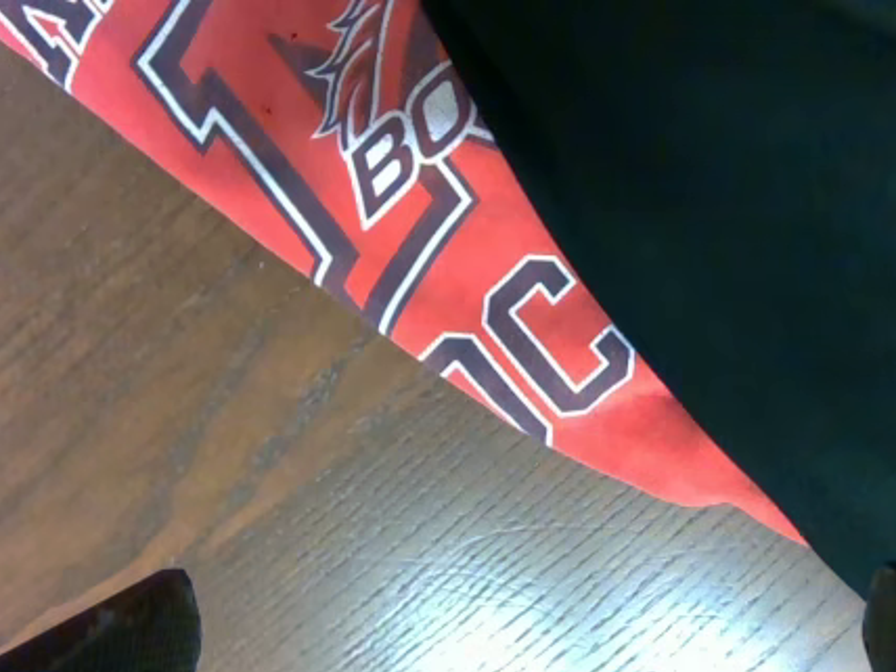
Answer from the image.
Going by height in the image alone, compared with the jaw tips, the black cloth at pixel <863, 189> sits higher.
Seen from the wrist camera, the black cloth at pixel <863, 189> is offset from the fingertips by 0.099 m to the right.
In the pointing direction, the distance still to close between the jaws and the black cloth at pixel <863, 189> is 0.133 m.
